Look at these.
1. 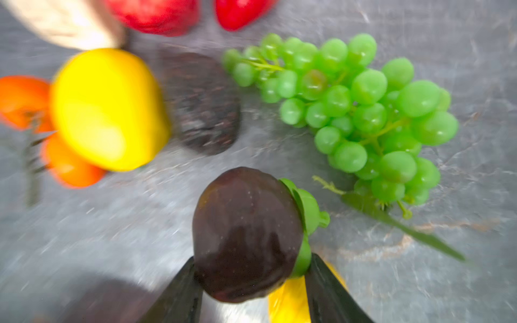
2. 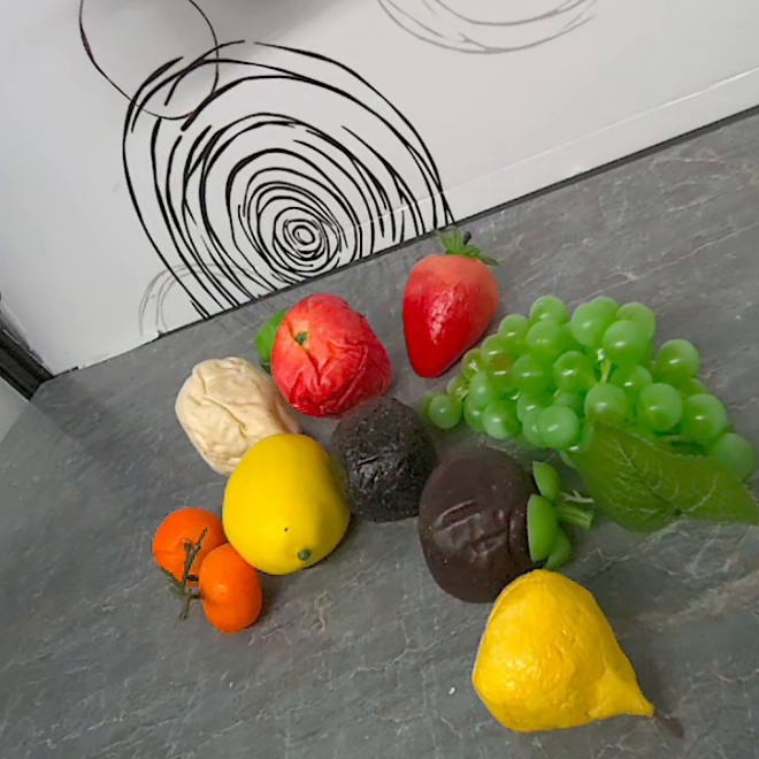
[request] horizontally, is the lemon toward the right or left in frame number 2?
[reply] right
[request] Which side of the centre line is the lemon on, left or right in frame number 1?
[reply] left
